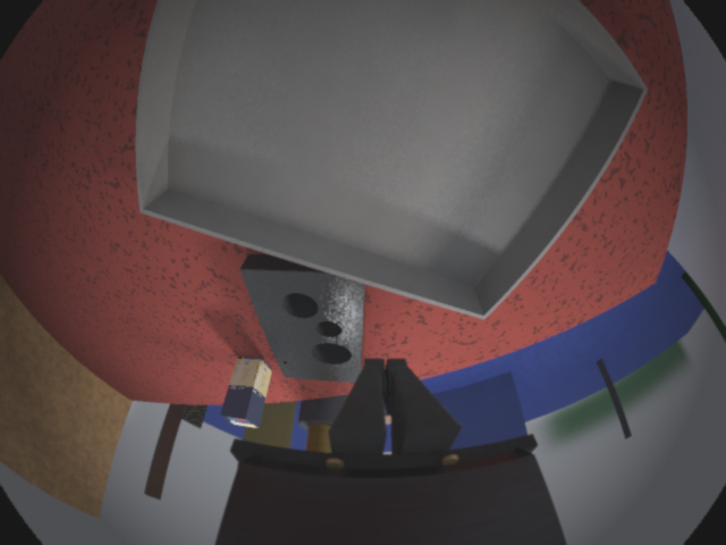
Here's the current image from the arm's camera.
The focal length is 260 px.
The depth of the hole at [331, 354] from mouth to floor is 17 millimeters.
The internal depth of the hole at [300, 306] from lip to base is 16 millimeters.
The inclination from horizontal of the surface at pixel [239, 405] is 90 deg.
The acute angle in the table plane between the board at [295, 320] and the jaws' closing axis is 89 deg.
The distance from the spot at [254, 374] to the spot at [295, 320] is 122 millimeters.
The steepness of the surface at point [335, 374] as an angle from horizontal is 0 deg.
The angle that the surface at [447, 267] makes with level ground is 0 deg.
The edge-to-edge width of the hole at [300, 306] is 29 millimeters.
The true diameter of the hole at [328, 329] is 22 millimeters.
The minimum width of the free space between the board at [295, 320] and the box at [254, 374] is 27 millimeters.
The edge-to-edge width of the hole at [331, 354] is 39 millimeters.
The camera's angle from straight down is 41 deg.
